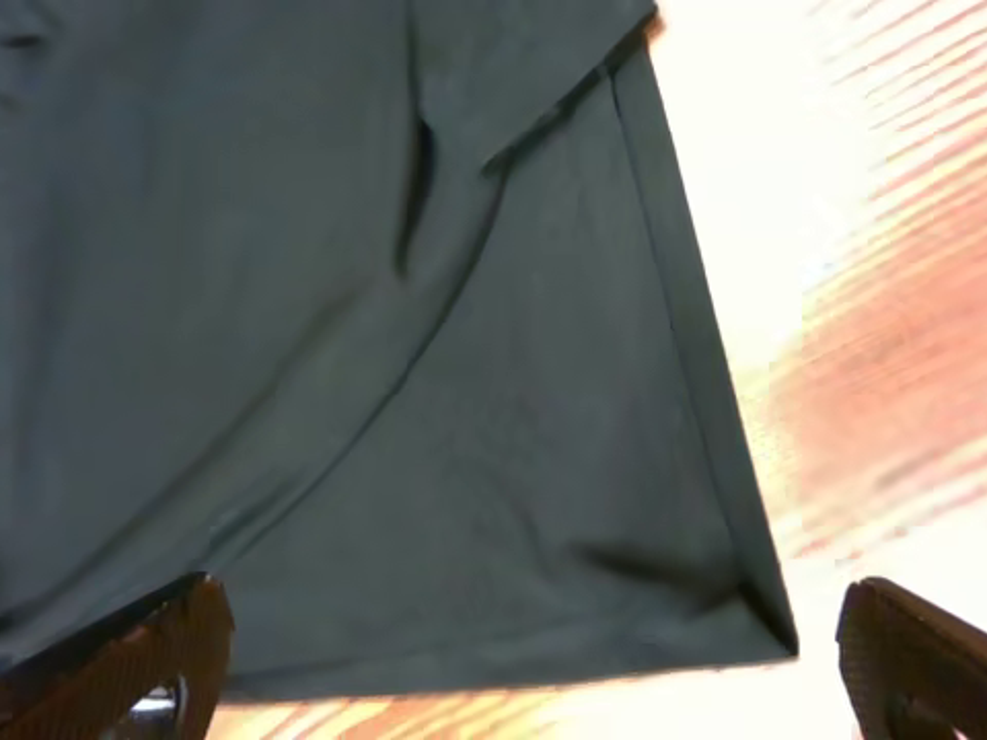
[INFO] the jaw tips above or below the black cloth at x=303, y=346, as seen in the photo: below
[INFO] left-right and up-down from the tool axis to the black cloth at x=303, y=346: left: 11 cm, down: 5 cm
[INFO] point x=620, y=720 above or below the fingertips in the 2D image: below
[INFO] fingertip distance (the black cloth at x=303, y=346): 25 cm
